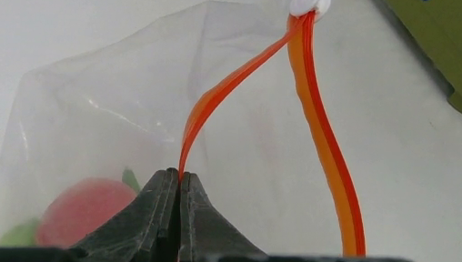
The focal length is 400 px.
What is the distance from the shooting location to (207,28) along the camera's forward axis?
1.484 ft

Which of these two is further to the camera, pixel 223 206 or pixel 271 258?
pixel 223 206

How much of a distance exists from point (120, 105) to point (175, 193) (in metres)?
0.29

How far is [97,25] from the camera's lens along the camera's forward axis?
0.41 meters

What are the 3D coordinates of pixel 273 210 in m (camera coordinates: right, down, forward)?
(0.040, 0.075, 0.377)

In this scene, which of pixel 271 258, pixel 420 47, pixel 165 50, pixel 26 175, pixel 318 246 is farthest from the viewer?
pixel 420 47

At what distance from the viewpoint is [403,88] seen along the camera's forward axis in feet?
1.60

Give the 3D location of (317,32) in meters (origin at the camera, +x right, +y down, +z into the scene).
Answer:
(0.104, -0.120, 0.493)

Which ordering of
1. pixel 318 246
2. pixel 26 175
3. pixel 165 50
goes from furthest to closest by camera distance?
1. pixel 165 50
2. pixel 318 246
3. pixel 26 175

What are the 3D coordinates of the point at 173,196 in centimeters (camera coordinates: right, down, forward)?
(-1.8, 2.0, 11.9)

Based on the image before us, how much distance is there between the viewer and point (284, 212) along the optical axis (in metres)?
0.38

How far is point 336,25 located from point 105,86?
0.29 meters

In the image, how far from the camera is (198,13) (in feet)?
1.50

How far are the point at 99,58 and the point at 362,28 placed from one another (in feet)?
1.07

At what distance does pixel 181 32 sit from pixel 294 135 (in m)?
0.17

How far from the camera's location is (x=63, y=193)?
0.34 m

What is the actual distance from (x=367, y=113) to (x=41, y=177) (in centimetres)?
34.9

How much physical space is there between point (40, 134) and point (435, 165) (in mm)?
413

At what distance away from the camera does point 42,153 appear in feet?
1.13

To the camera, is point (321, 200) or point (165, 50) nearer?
point (321, 200)

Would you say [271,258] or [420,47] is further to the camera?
[420,47]

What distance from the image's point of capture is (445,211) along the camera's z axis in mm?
429

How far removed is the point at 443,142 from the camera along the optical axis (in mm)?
468
